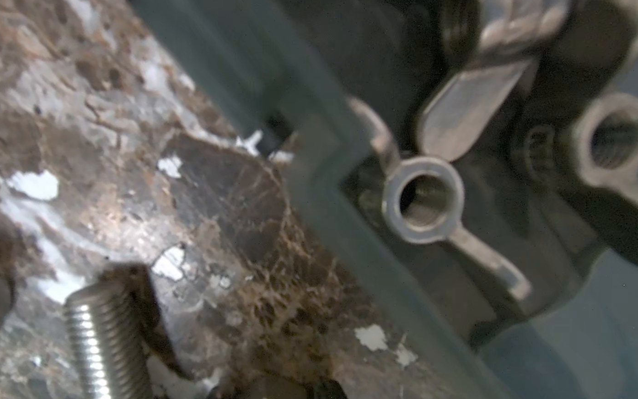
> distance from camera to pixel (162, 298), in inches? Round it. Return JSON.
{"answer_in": 3}
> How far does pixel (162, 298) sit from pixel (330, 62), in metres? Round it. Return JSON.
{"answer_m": 0.07}
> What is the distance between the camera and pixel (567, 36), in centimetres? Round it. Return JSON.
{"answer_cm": 7}
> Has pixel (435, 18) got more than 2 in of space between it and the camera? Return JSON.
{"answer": true}
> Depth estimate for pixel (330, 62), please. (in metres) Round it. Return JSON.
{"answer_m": 0.08}
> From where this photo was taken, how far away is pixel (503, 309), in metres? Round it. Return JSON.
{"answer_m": 0.09}
